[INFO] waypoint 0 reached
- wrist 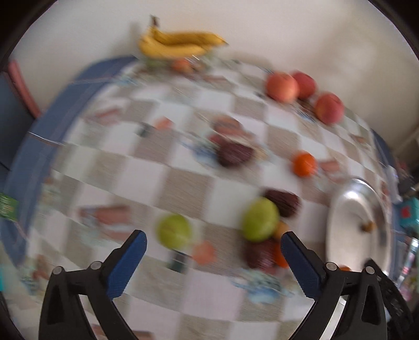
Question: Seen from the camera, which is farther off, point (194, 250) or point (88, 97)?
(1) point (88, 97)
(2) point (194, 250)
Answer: (1)

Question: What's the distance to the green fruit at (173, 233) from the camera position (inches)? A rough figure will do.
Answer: 6 in

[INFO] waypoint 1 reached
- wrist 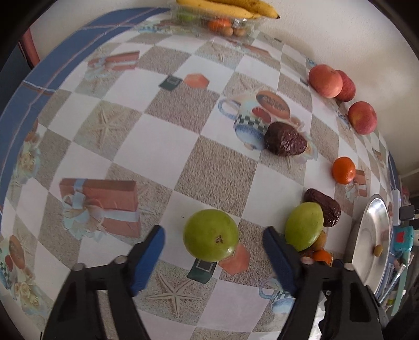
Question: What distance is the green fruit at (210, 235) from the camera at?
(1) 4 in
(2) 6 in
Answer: (1)

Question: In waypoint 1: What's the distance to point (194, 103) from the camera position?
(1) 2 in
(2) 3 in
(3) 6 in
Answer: (3)

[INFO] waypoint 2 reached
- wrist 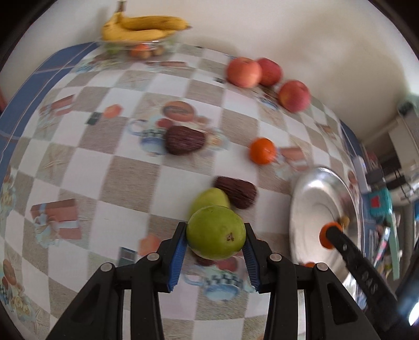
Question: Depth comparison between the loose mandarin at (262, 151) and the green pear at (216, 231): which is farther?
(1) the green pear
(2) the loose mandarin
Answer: (2)

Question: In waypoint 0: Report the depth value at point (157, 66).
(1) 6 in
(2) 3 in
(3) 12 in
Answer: (3)

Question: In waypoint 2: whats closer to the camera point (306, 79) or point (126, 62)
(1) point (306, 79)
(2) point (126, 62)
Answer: (2)

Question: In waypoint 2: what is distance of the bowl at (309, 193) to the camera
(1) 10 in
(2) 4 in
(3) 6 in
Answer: (1)

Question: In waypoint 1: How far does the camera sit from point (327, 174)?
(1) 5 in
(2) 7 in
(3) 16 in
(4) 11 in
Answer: (2)

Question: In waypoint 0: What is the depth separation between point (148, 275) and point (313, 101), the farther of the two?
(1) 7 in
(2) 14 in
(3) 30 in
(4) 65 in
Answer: (1)

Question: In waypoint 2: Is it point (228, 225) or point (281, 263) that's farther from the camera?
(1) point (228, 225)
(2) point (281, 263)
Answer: (1)

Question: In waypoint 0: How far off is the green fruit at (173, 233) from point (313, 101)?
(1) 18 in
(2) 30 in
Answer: (1)

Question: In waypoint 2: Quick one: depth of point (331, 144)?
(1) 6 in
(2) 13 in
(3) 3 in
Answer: (2)

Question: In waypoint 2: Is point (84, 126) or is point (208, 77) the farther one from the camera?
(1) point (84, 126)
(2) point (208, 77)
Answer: (2)

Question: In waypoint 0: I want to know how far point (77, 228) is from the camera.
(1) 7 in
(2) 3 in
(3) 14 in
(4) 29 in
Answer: (1)

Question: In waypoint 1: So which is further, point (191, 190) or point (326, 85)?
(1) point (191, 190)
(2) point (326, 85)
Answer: (2)

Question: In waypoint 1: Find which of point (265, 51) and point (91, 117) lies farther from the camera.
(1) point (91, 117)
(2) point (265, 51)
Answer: (2)

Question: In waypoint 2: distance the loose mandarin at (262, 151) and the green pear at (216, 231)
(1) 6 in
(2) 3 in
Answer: (1)

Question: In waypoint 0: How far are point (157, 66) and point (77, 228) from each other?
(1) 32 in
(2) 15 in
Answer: (2)

